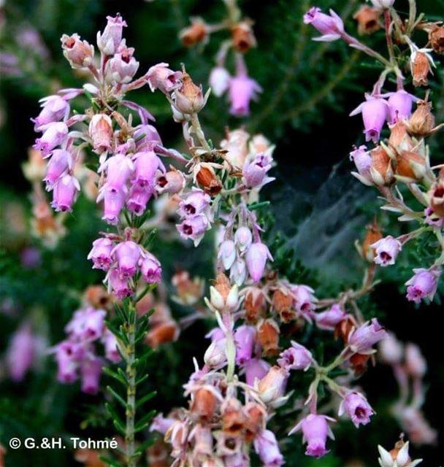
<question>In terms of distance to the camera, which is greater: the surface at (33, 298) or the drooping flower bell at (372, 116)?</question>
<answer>surface at (33, 298)</answer>
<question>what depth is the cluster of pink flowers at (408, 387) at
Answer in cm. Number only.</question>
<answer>21.3</answer>
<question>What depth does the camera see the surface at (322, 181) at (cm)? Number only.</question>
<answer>20.4</answer>
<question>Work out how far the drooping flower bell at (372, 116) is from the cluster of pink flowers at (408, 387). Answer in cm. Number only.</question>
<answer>6.9</answer>
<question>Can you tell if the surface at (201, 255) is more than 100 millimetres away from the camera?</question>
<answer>yes</answer>
